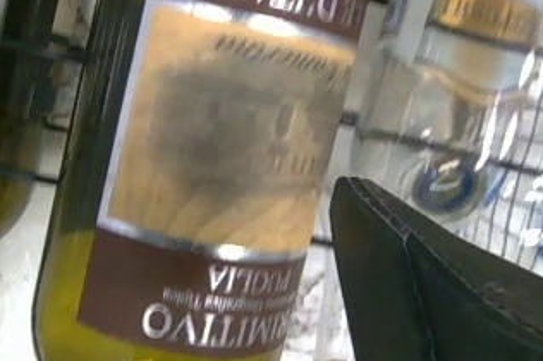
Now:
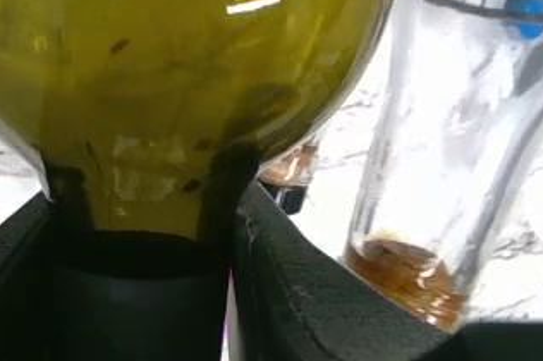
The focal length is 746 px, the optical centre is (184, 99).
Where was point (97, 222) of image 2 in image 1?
moved
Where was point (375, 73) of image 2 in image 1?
hidden
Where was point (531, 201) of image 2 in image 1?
out of view
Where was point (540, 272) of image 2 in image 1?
out of view
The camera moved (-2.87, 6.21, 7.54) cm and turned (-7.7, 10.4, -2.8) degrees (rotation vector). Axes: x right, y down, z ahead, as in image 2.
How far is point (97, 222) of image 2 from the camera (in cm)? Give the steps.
Match in image 1: it moved, so can't triangulate
Estimated depth ≈ 11.0 cm
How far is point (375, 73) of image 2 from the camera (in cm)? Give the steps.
Match in image 1: hidden, so can't triangulate
Estimated depth ≈ 32.7 cm
